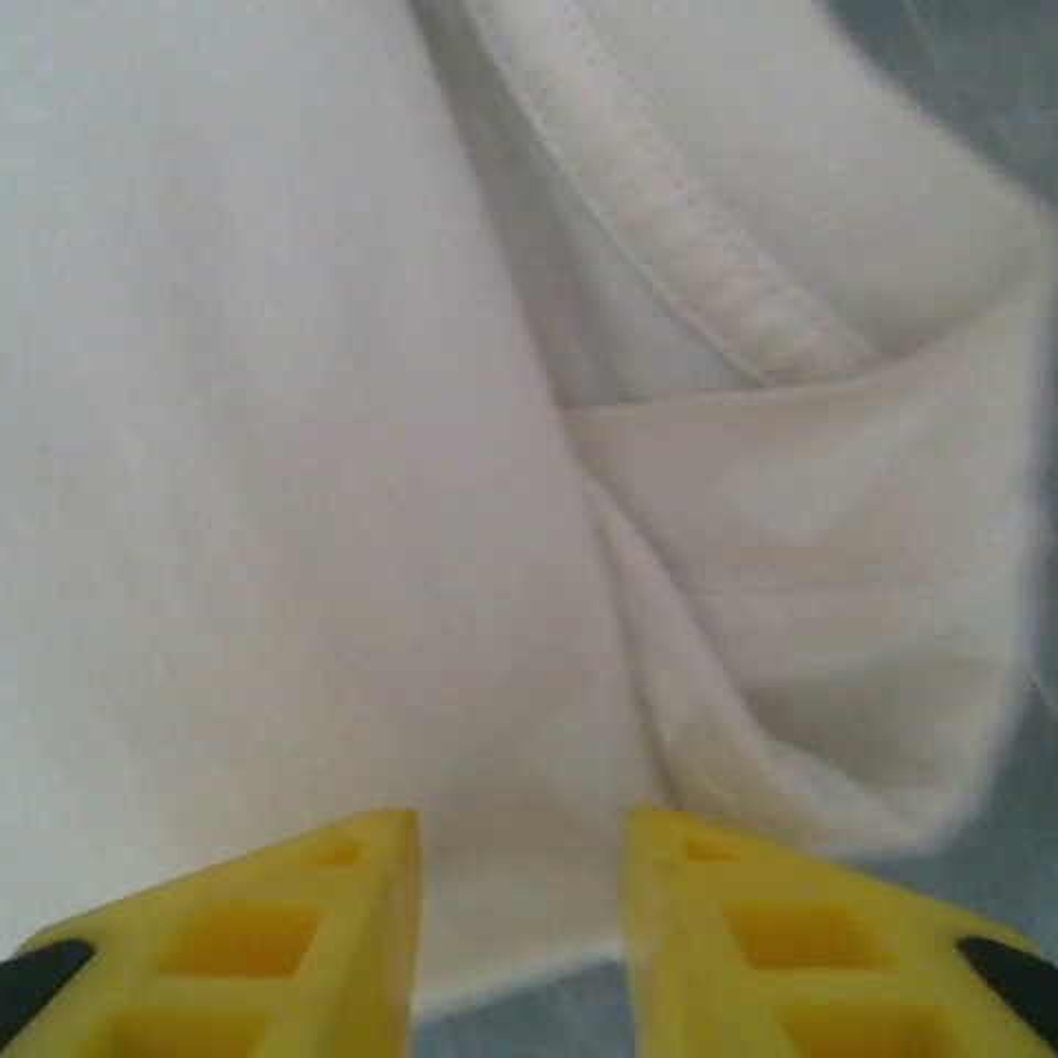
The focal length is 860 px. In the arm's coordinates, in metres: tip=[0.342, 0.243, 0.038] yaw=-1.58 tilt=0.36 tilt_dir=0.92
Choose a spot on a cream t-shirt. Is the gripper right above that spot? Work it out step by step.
Cream t-shirt: pixel (139, 444)
Going straight down, the gripper lands at: (553, 787)
Offset right in the image ≈ -0.059 m
Offset up in the image ≈ 0.039 m
Image right, in the arm's axes = (cos(yaw), sin(yaw)) = (cos(-1.58), sin(-1.58)) = (-0.009, -1.000)
Image up, in the arm's axes = (-sin(yaw), cos(yaw)) = (1.000, -0.009)
Move = offset right * image right + offset up * image up = -0.059 * (-0.009, -1.000) + 0.039 * (1.000, -0.009) = (0.040, 0.059) m
Goal = tip + move = (0.342, 0.243) + (0.040, 0.059) = (0.382, 0.302) m
Distance to move = sqrt(0.040^2 + 0.059^2) = 0.071 m
Lined up (within 0.02 m)? 0.071 >= 0.02, so no
